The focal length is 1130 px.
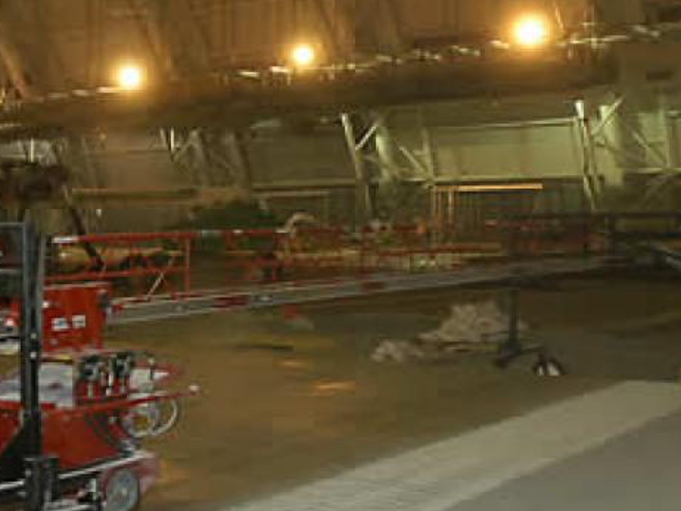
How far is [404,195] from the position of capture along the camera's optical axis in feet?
101

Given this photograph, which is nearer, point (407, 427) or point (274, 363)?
point (407, 427)

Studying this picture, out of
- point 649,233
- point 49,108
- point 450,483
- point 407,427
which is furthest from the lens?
point 49,108

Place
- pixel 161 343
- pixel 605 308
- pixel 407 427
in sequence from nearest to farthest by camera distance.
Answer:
pixel 407 427 < pixel 161 343 < pixel 605 308

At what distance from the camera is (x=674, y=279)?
84.4ft

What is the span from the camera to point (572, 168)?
93.4ft

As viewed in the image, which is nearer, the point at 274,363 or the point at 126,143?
the point at 274,363

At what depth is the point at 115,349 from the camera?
21.3 ft

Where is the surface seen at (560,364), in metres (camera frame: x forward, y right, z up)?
(14.35, 2.72, -1.35)

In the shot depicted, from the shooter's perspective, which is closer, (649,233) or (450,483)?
(450,483)

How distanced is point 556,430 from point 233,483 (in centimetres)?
309

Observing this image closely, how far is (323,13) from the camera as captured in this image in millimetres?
29730

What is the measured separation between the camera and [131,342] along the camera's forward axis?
16341mm

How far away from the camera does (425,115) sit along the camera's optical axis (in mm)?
29942

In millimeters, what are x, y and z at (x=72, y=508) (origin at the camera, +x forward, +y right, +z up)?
(5397, -1303, -1236)

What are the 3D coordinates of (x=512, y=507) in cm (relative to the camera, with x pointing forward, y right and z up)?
(719, 106, -157)

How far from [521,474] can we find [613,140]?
20.6m

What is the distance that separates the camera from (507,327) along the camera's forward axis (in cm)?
1507

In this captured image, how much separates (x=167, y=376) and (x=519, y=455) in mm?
3153

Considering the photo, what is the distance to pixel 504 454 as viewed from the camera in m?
8.75

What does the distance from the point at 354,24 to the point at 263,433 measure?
2138 centimetres

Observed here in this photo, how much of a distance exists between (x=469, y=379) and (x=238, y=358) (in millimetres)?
3345

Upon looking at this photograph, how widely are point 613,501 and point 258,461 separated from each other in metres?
2.65
